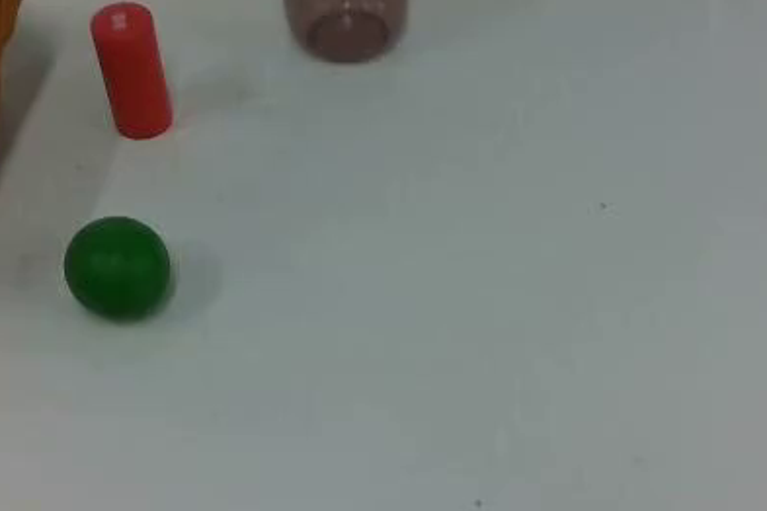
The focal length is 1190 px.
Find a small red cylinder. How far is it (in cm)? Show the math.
Position in the image: (125, 38)
Opposite edges: (116, 5), (150, 137)
Apparent size = sqrt((150 - 116)**2 + (137 - 5)**2) = 136 px
Physical size ~ 6.7 cm
Depth = focal length * physical size / apparent size = 1190 * 6.7 / 136 = 58.6 cm
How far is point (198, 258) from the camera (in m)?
0.54
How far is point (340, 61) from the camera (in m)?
0.62
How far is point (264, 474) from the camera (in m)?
0.46
